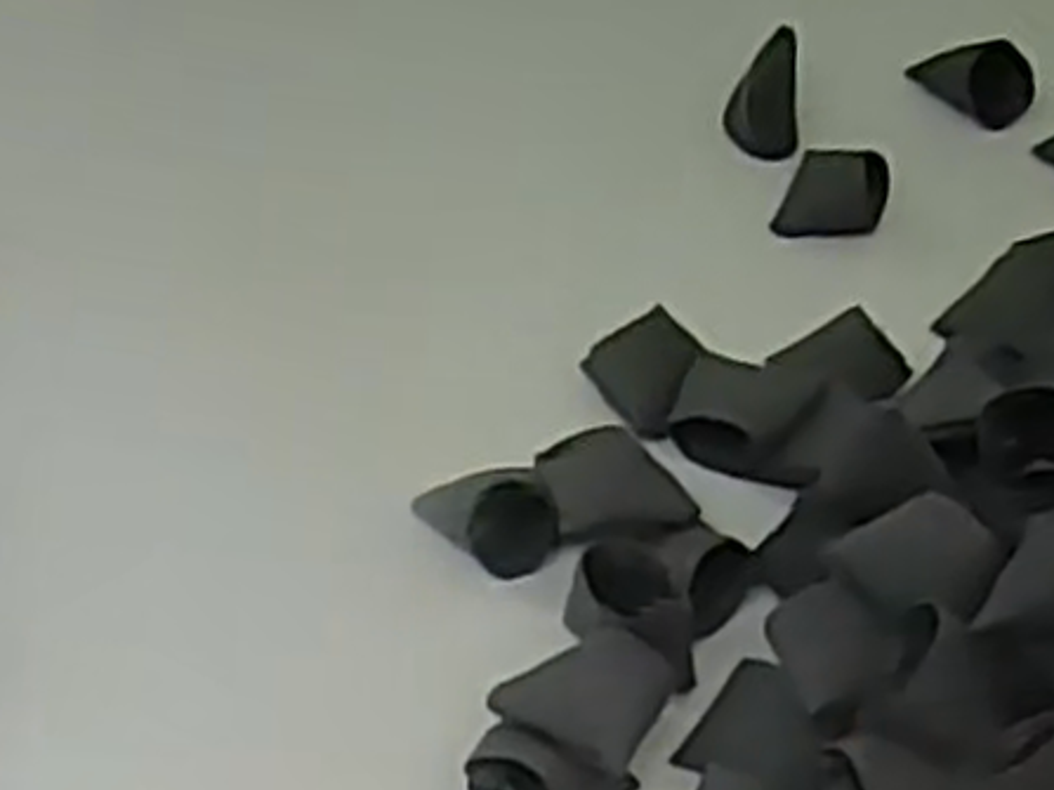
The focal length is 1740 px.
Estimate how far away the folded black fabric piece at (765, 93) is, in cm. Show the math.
Edge pixels: (781, 24), (781, 160)
Physical size ≈ 5.0 cm
Apparent size = 160 − 24 = 136 px
Depth = focal length × physical size ÷ apparent size = 1740 × 5.0 ÷ 136 = 64.0 cm
